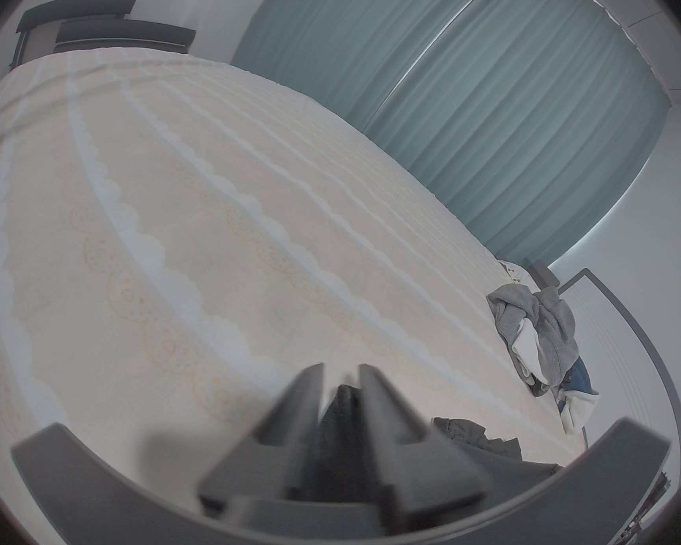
Which would the camera see as farther away: the spot at 443,281 or the spot at 520,207? Format: JSON
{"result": "spot at 520,207"}
Taking depth into account, what's the distance between the spot at 174,188 and the spot at 443,281? [cm] Format: JSON
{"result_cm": 31.1}
which one is more distant the spot at 514,152 or the spot at 289,225
Format: JSON
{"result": "spot at 514,152"}
How far away from the viewer does the spot at 441,312 sit? [cm] Format: JSON
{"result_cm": 20.9}
